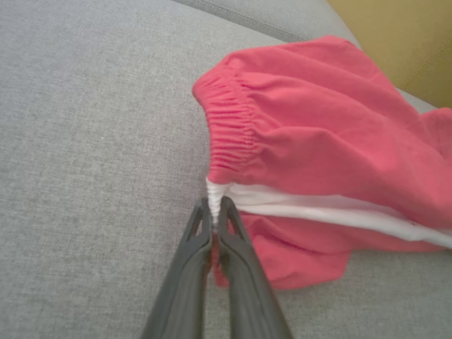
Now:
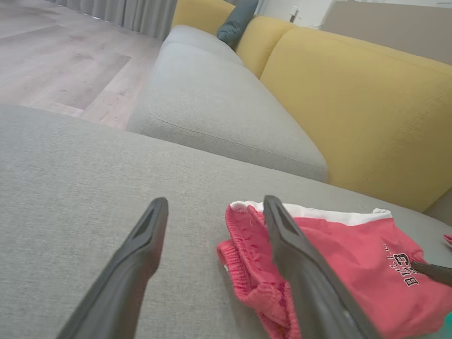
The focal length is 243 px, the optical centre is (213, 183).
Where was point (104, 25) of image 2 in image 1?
out of view
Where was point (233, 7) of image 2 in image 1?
out of view
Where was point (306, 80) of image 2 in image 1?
out of view
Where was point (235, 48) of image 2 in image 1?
out of view
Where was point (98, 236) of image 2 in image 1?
[114, 65]
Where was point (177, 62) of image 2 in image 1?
out of view
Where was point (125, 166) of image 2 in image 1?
[140, 11]
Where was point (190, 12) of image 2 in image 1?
out of view
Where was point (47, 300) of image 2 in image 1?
[61, 111]
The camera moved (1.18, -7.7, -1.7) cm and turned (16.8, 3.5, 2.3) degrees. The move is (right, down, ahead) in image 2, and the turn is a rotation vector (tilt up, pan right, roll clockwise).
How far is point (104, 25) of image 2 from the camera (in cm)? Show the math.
Same point in image 1: out of view, so can't triangulate
Depth ~ 284.8 cm
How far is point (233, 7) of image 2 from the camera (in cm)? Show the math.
Same point in image 1: out of view, so can't triangulate
Depth ~ 238.1 cm
